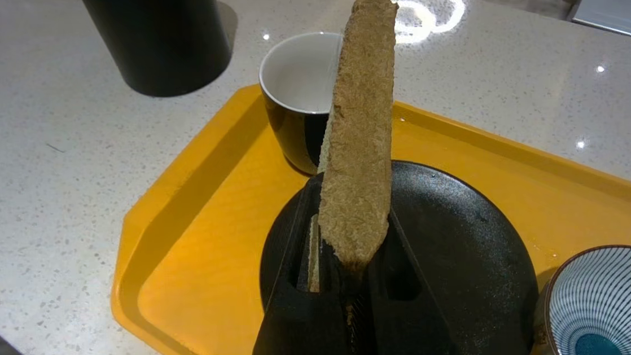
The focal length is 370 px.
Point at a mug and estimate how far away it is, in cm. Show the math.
Location: (298, 68)
Edge pixels: (283, 154), (304, 34)
Size in pixels = √((304 − 283)² + (154 − 34)²) = 122 px
Physical size ≈ 9.8 cm
Distance = focal length × physical size ÷ size in pixels = 370 × 9.8 ÷ 122 = 29.7 cm
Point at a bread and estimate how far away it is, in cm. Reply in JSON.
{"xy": [356, 145], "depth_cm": 9.4}
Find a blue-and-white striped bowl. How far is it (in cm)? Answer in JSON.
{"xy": [601, 301], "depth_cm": 24.5}
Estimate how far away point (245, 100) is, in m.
0.359
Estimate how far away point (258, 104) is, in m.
0.362
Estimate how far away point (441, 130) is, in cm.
35.5
